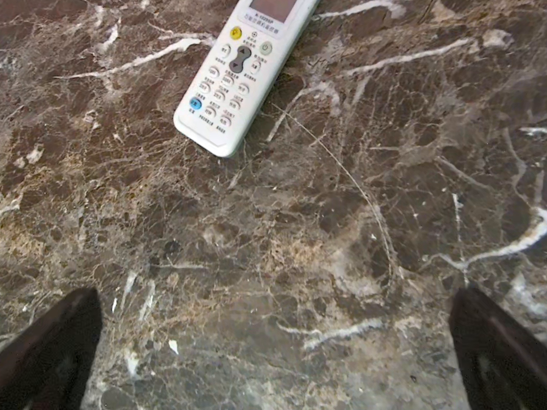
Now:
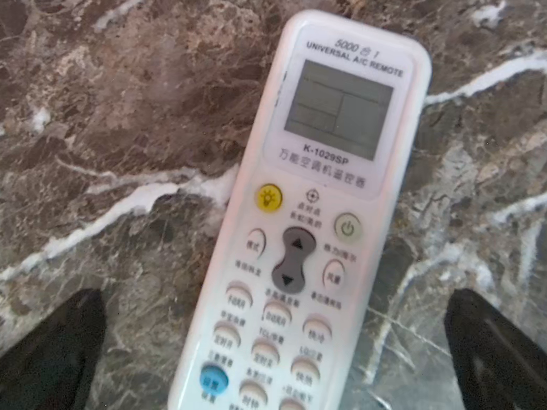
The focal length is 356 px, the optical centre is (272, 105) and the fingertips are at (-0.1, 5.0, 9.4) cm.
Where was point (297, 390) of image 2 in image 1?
[229, 112]
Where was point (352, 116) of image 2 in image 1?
[280, 5]
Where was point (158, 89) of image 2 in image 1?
out of view
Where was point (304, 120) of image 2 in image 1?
[258, 5]
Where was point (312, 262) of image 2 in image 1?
[247, 61]
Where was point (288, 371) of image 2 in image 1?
[227, 104]
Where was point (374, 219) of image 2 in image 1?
[278, 47]
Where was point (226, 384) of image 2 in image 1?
[200, 106]
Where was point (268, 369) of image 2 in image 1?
[219, 102]
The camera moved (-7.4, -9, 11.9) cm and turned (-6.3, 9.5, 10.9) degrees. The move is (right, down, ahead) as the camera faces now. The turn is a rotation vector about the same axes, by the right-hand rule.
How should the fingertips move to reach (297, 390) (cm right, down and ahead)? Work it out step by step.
Same point in image 1: (229, 112)
Lens distortion: small
Corrected for the turn = (229, 112) rotated by (6.3, -9.5, -10.9) degrees = (166, 87)
Shift in y = 87 - 390 = -303 px
Pixels from centre = 87 - 105 = -18 px
Depth = (focal length * move down - pixels from centre * move ahead) / shift = (356 * (-9) - (-18) * 11.9) / (-303) = (-3204 - (-214.2)) / (-303) = -2989.8 / (-303) = 9.9 cm
Right of the camera ~ 0.7 cm
Down from the camera ~ 7.4 cm
Offset = (right, down, depth) - fingertips = (0.7, 7.4, 9.9) - (-0.1, 5.0, 9.4) = (0.8, 2.4, 0.5) cm
Between the fingers? no
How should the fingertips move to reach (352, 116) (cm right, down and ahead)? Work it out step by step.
Same point in image 1: (280, 5)
Lens distortion: small
Corrected for the turn = (280, 5) rotated by (6.3, -9.5, -10.9) degrees = (196, -34)
Shift in x = 196 - 352 = -156 px
Pixels from centre = 196 - 272 = -76 px
Depth = (focal length * move right - pixels from centre * move ahead) / shift = (356 * (-7.4) - (-76) * 11.9) / (-156) = (-2634.4 - (-904.4)) / (-156) = -1730 / (-156) = 11.1 cm
Right of the camera = (x - centre x) * depth / focal length = (352 - 272) * 11.1 / 356 = 2.5 cm
Down from the camera = (y - centre y) * depth / focal length = (116 - 105) * 11.1 / 356 = 0.3 cm
Offset = (right, down, depth) - fingertips = (2.5, 0.3, 11.1) - (-0.1, 5.0, 9.4) = (2.6, -4.7, 1.7) cm
Between the fingers? no
